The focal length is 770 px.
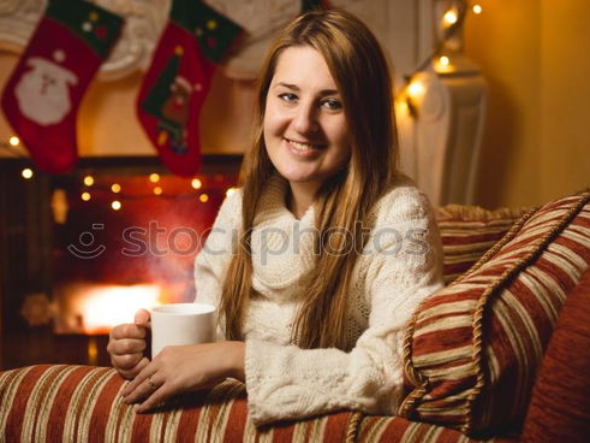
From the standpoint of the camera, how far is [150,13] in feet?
9.55

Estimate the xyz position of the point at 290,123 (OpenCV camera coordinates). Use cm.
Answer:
(-1, -18, 142)

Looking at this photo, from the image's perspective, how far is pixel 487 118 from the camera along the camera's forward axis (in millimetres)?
3264

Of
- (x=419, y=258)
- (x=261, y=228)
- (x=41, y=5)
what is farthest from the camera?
(x=41, y=5)

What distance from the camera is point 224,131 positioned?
10.5 ft

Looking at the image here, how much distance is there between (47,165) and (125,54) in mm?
513

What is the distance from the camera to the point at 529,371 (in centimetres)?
100

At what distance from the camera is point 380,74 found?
1.41 metres

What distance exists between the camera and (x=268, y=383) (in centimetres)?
103

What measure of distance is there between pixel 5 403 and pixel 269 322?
1.76 feet

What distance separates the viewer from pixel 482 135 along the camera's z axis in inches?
123

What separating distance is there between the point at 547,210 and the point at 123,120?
2.10 meters

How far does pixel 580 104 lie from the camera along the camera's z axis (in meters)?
3.01

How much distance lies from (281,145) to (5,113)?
175cm

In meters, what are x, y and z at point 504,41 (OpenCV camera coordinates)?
(0.85, -0.73, 3.24)

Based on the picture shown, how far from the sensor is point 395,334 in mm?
1163

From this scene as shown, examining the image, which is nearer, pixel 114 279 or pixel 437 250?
pixel 437 250

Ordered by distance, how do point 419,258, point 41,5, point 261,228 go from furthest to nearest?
point 41,5 > point 261,228 > point 419,258

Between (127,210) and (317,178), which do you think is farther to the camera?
(127,210)

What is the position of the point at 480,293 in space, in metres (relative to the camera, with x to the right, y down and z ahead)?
(0.24, 0.09, 1.01)

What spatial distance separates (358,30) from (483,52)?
6.59ft

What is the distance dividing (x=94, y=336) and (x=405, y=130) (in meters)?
1.42

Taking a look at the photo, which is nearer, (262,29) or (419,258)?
(419,258)
